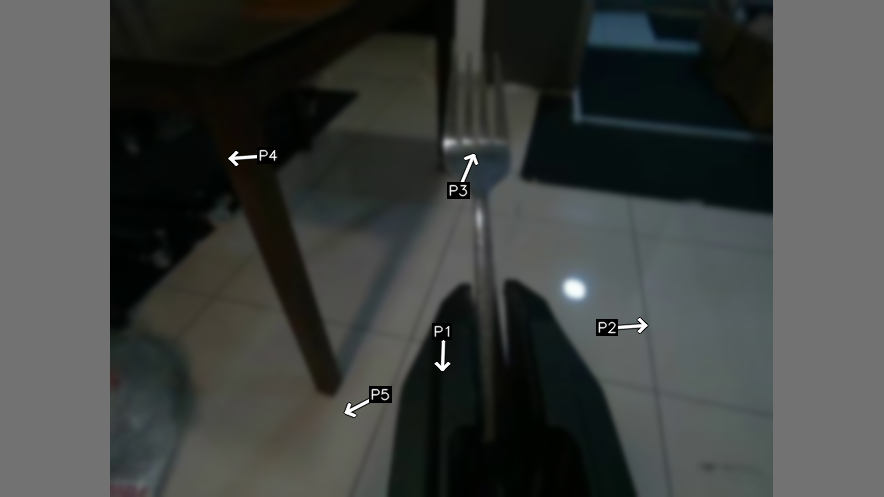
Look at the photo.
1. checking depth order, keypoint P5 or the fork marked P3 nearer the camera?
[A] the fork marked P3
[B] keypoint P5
A
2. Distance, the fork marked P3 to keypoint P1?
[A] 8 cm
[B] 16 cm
A
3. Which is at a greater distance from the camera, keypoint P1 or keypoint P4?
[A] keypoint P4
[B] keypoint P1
A
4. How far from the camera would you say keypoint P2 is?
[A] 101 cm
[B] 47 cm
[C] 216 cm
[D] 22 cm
A
